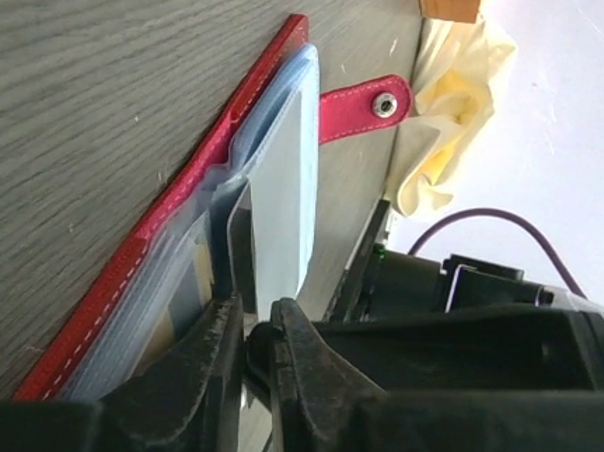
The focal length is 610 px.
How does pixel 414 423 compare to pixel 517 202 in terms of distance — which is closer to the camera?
pixel 414 423

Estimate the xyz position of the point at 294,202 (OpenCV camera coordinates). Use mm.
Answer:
(-2, -7, 181)

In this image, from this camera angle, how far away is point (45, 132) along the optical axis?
0.082 meters

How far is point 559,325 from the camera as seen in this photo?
154 mm

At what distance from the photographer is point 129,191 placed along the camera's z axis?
108 mm

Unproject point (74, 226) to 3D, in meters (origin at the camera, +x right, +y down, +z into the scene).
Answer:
(-0.036, 0.000, 0.094)

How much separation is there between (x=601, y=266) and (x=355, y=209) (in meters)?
0.500

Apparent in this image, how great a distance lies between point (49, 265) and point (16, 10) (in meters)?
0.037

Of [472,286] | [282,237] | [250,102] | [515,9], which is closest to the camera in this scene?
[250,102]

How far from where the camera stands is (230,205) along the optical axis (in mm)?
133

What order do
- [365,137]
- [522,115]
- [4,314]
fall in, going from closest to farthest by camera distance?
[4,314] < [365,137] < [522,115]

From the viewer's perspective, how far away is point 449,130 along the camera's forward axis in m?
0.600

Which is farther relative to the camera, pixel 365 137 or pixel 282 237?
pixel 365 137

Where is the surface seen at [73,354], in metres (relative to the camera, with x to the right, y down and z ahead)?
(-0.038, 0.021, 0.097)

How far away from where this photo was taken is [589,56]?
2.241ft

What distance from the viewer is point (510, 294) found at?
1.522 feet

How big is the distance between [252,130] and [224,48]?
0.020 m

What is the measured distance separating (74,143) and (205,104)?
48 millimetres

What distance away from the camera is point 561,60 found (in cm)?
69.4

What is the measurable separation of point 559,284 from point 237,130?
76.6 cm

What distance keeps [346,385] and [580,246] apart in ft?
2.567

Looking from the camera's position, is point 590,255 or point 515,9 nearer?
point 515,9

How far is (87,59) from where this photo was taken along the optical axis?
87mm
